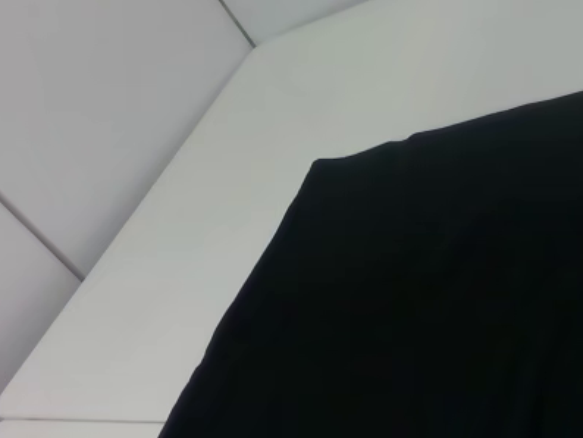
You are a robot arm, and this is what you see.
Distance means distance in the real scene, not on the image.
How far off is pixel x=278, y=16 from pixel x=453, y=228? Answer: 565 millimetres
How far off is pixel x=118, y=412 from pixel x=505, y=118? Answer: 376 millimetres
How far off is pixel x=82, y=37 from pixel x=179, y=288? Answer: 342 millimetres
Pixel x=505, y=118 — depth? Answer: 678 millimetres
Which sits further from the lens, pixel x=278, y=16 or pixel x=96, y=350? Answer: pixel x=278, y=16
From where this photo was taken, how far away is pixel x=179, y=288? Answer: 790 millimetres
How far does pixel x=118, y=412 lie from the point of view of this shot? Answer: 702 millimetres
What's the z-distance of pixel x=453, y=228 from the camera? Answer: 615 millimetres
